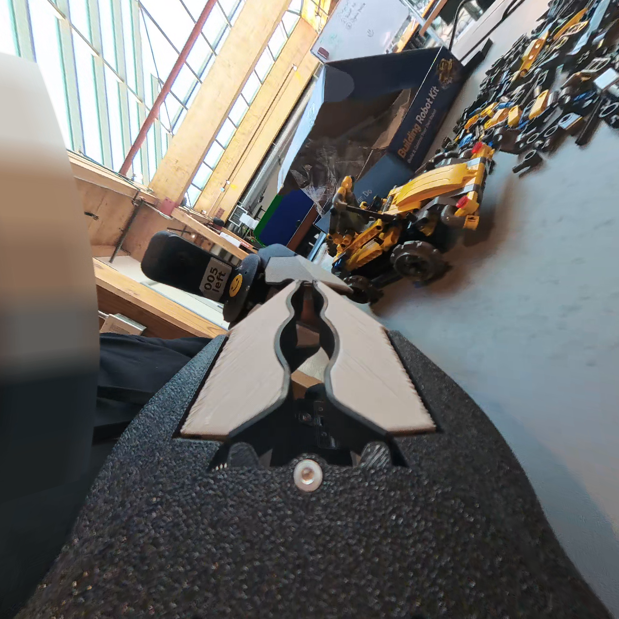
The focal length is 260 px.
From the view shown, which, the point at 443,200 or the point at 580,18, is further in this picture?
the point at 580,18

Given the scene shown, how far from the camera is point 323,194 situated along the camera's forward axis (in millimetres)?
610

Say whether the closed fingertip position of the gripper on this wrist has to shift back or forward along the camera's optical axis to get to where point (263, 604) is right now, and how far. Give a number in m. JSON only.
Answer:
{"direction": "back", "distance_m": 0.115}

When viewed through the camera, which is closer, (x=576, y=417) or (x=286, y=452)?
(x=576, y=417)

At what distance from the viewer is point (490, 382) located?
126 mm

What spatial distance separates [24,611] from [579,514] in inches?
5.28

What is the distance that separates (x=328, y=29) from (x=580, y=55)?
3.358 m

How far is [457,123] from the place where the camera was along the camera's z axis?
1.114 feet

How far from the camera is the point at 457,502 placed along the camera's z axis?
0.048m

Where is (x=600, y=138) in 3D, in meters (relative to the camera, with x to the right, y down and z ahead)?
(0.164, -0.097, 0.147)

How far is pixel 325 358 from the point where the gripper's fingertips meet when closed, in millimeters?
224

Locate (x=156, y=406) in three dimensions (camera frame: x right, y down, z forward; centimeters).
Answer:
(-4.1, 2.6, 6.9)

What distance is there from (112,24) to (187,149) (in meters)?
2.121

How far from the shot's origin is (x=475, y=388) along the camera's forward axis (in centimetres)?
13.1

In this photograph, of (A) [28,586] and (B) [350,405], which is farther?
(A) [28,586]

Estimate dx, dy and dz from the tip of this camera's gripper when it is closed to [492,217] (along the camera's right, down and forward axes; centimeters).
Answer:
(13.4, -5.3, 3.7)

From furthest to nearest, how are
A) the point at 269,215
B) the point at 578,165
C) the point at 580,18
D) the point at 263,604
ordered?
the point at 269,215
the point at 580,18
the point at 578,165
the point at 263,604

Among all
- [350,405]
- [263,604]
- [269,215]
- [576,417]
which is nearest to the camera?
[263,604]

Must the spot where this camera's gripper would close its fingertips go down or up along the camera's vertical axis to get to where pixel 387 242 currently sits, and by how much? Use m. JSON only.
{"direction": "up", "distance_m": 0.046}

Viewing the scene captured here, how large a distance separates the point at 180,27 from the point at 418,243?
747.8 cm

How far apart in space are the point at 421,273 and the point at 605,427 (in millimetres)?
138

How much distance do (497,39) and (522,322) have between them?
537 millimetres

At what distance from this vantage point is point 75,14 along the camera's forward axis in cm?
378.1

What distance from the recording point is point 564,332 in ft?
0.362

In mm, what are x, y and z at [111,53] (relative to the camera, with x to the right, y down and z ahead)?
(-3403, -4387, 4454)

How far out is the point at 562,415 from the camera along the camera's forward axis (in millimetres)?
96

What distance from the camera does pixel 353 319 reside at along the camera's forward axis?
4.10 inches
